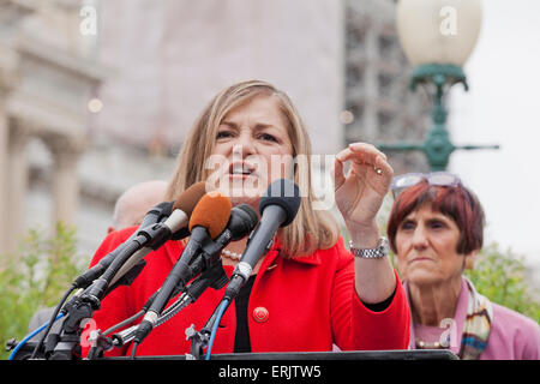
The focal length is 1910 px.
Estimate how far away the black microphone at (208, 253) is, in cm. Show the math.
Edges: (253, 209), (190, 296)
Real span parallel to the image plane ≈ 26.9 cm
Span in pixels = √((253 - 190)² + (296 - 209)²) = 107 px
Depth = focal length × real span / span in pixels = 1910 × 26.9 / 107 = 480.2 cm
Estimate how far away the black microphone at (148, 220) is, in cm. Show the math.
Edges: (82, 288), (174, 202)
Real span parallel to the image plane ≈ 32.1 cm
Span in pixels = √((174 - 82)² + (288 - 202)²) = 126 px
Depth = focal length × real span / span in pixels = 1910 × 32.1 / 126 = 486.6 cm
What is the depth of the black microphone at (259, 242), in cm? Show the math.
Edges: (279, 179), (231, 299)
Real span parallel to the image plane ≈ 33.3 cm
Span in pixels = √((279 - 231)² + (299 - 179)²) = 129 px
Depth = focal length × real span / span in pixels = 1910 × 33.3 / 129 = 493.0 cm
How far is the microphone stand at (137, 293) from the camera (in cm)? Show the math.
Edges: (89, 355), (218, 240)
Real span parallel to the image plane ≈ 42.7 cm
Span in pixels = √((218 - 89)² + (355 - 240)²) = 173 px
Depth = focal length × real span / span in pixels = 1910 × 42.7 / 173 = 471.4 cm
